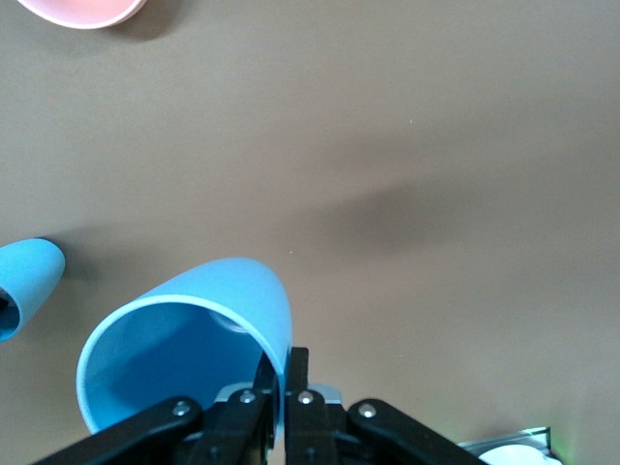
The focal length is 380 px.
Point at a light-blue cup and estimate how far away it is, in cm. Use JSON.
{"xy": [192, 338], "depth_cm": 21.2}
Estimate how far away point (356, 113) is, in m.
0.404
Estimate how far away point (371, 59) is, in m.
0.385
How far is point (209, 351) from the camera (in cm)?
21.6
